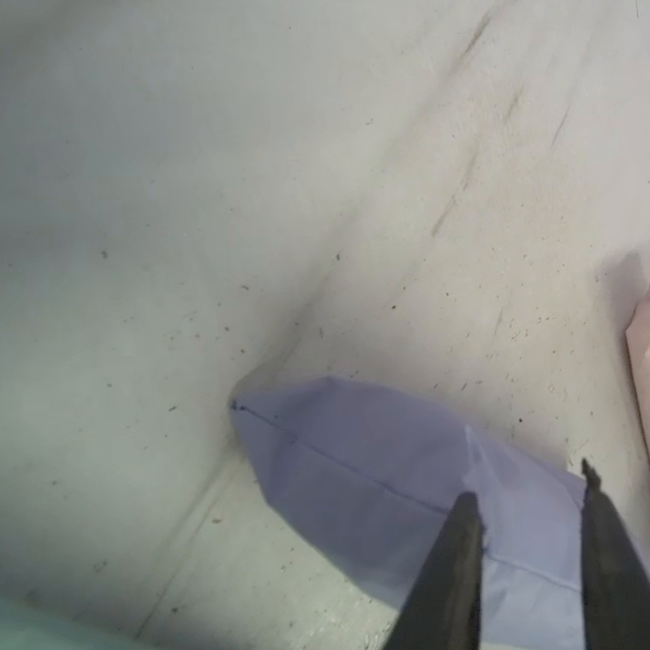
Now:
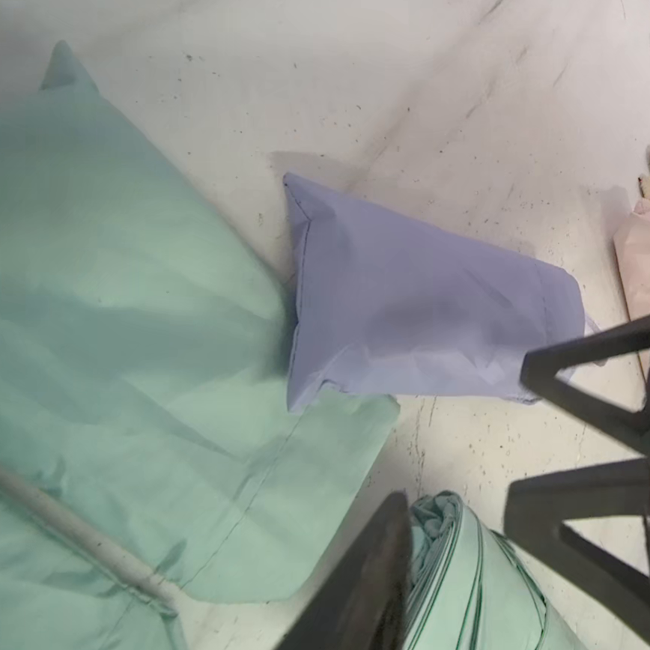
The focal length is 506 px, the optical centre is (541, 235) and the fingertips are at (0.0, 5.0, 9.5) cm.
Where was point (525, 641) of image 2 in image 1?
out of view
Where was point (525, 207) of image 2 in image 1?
[518, 338]
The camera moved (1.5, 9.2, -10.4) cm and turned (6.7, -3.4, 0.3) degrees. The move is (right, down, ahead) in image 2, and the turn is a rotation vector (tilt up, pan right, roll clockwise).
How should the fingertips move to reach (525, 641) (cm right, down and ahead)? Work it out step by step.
Match in image 1: out of view, so can't triangulate
Depth ~ 21.7 cm
Right of the camera ~ -0.7 cm
Down from the camera ~ 16.4 cm
Offset = (right, down, depth) - fingertips = (-0.7, 16.4, 21.7) - (0.0, 5.0, 9.5) = (-0.7, 11.4, 12.2) cm
Between the fingers? no
